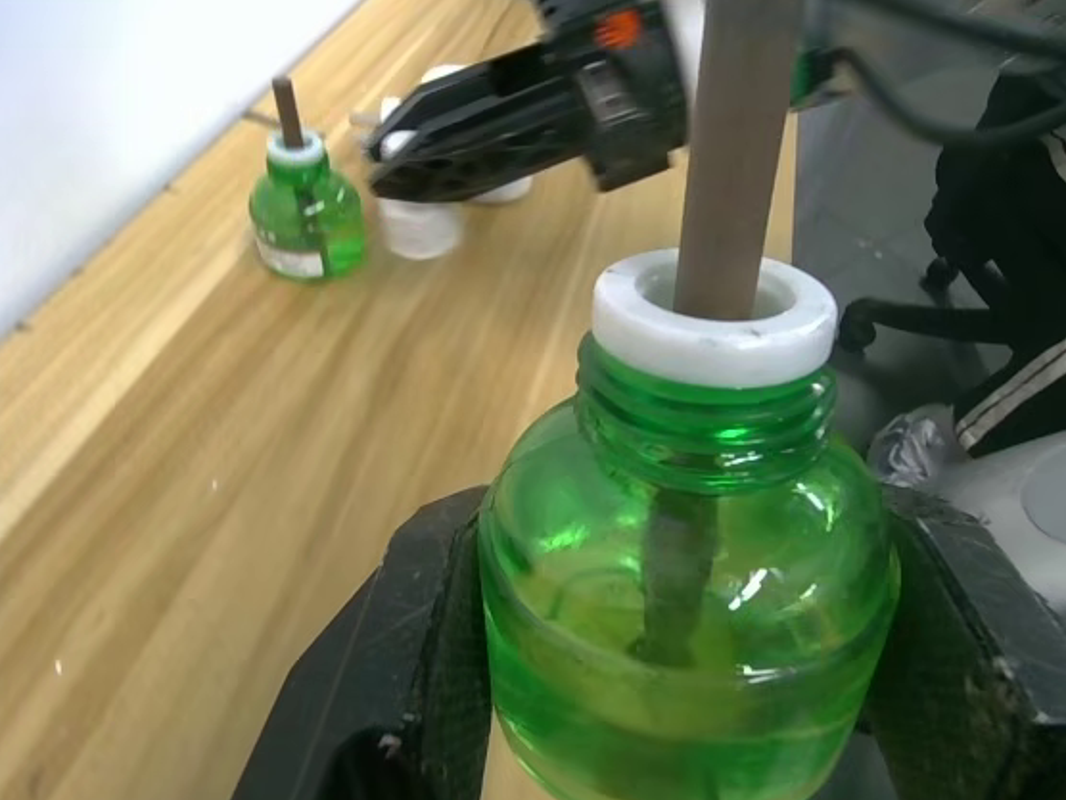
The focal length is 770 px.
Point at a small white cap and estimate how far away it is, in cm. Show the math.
Location: (779, 348)
Edge pixels: (593, 308), (835, 333)
Apparent size = sqrt((835 - 593)**2 + (333 - 308)**2) = 243 px
Real size ~ 2.1 cm
Depth = focal length * real size / apparent size = 770 * 2.1 / 243 = 6.7 cm
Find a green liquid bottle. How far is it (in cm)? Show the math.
Location: (305, 206)
Edge pixels: (295, 149), (317, 279)
Apparent size = sqrt((317 - 295)**2 + (279 - 149)**2) = 132 px
Real size ~ 5.1 cm
Depth = focal length * real size / apparent size = 770 * 5.1 / 132 = 29.7 cm
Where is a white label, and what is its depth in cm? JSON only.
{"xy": [301, 263], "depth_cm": 30.5}
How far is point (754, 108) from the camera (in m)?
0.061
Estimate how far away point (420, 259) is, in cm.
30.6
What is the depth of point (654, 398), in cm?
6.6
